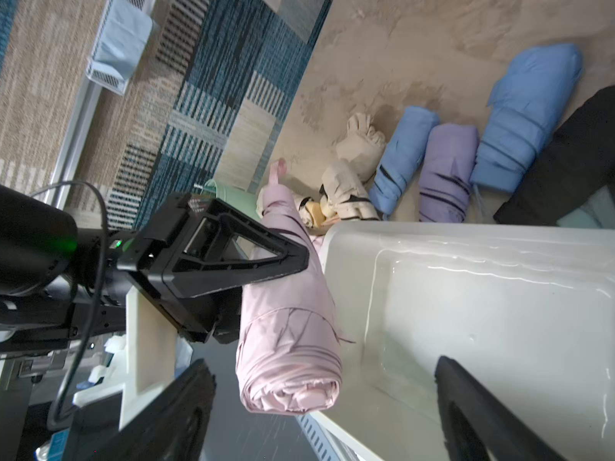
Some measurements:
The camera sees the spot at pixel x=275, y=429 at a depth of 0.538 meters.
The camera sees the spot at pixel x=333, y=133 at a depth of 0.578 meters.
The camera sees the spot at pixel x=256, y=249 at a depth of 0.187 meters.
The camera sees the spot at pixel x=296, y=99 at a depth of 0.712 meters.
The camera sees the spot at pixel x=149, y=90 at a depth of 0.605 meters.
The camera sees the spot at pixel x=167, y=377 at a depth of 0.151 meters.
